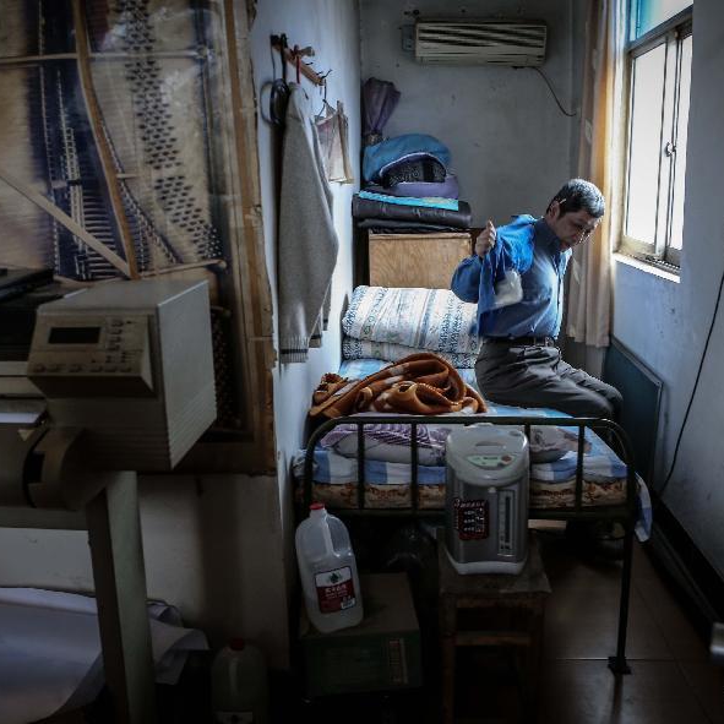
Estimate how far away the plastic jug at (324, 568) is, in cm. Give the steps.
Edge pixels: (315, 503), (339, 630)
Physical size ≈ 37.3 cm
Apparent size = sqrt((339 - 315)^2 + (630 - 503)^2) = 129 px
Focal length ≈ 780 px
Depth = focal length * physical size / apparent size = 780 * 37.3 / 129 = 225.5 cm
